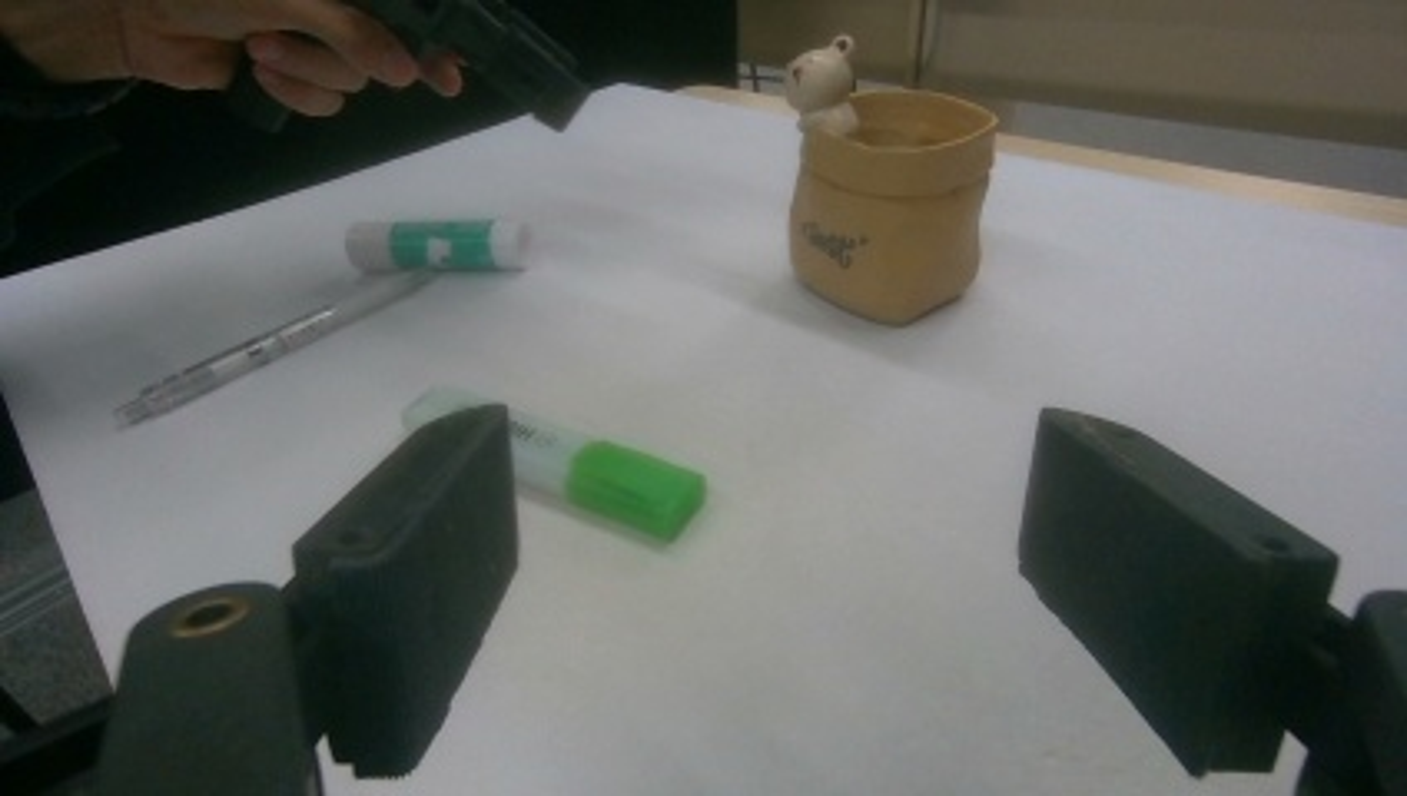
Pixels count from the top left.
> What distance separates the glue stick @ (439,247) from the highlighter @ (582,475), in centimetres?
19.8
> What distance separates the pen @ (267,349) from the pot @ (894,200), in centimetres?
28.0
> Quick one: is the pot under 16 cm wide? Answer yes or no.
Yes
